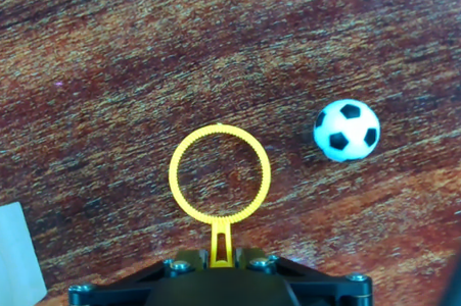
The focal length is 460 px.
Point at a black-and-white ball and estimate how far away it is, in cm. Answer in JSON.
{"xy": [348, 128], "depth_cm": 23.8}
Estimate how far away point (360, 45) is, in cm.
27.1
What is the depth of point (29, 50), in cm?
27.0
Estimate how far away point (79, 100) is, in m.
0.270
